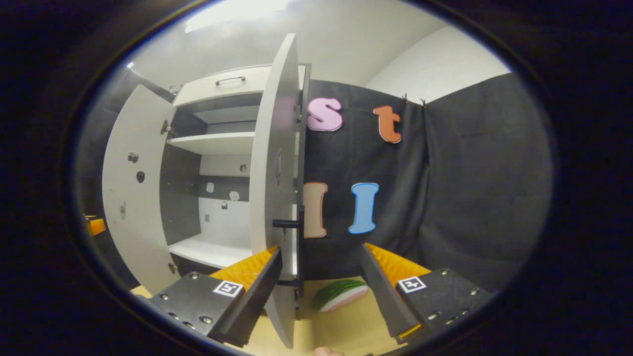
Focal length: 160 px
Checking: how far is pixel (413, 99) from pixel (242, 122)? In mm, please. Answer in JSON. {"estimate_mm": 1165}
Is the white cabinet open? Yes, it's open.
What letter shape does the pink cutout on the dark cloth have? The letter S.
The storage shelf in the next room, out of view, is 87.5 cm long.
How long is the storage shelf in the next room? 87.5 cm
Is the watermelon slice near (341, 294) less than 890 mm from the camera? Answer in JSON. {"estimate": true}
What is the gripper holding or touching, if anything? The gripper doesn't appear to be holding anything between its jaws.
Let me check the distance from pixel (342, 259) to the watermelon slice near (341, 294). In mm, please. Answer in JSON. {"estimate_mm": 227}
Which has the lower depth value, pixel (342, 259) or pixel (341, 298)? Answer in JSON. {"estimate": "pixel (341, 298)"}
